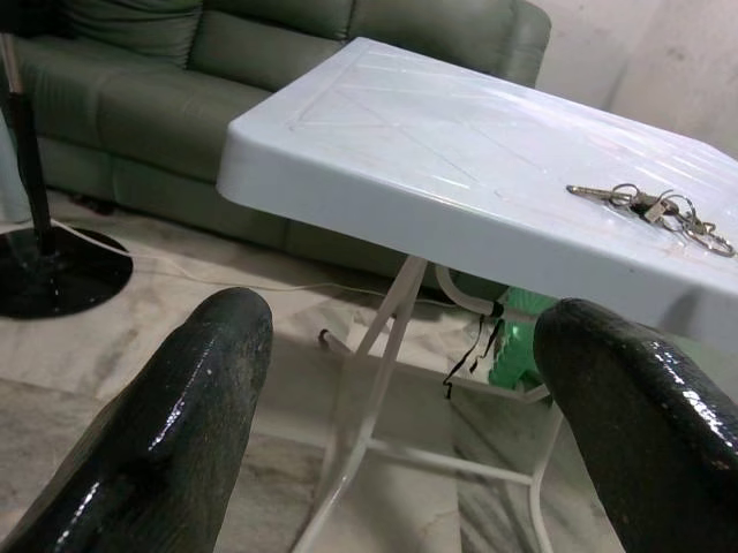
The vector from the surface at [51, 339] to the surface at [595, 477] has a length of 1.20 metres.
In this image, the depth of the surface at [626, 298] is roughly 0.31 metres.
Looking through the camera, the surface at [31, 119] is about 0.96 metres away.
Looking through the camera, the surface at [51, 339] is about 1.02 metres away.
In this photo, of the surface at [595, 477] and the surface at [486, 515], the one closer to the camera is the surface at [595, 477].
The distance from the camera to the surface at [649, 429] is 0.07 metres.
